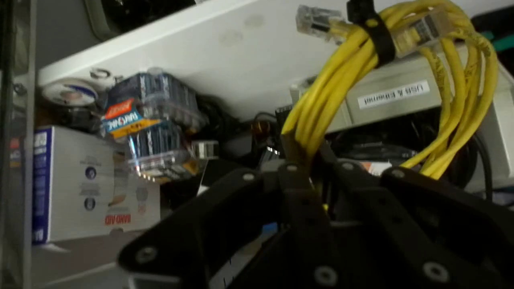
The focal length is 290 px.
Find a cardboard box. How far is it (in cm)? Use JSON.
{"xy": [95, 201], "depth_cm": 28.9}
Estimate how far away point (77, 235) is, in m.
0.27
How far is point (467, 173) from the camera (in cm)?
38.2
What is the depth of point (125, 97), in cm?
30.4
